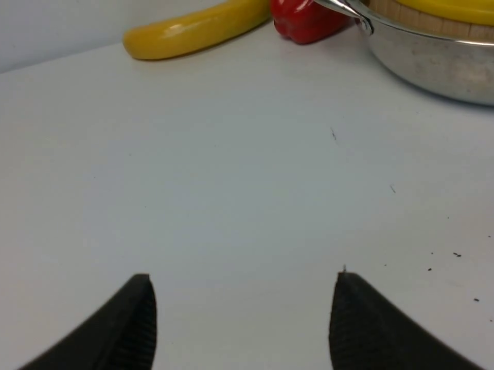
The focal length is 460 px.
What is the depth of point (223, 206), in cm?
32.9
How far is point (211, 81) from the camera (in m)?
0.450
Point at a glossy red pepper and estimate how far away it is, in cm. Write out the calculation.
Position in the image: (307, 22)
Endpoints: (274, 22), (348, 22)
Apparent size = 348 - 274 = 74 px
Physical size: about 7.5 cm
Depth = focal length * physical size / apparent size = 460 * 7.5 / 74 = 46.6 cm
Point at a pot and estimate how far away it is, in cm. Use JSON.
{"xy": [488, 73], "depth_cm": 30.9}
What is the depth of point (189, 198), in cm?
34.1
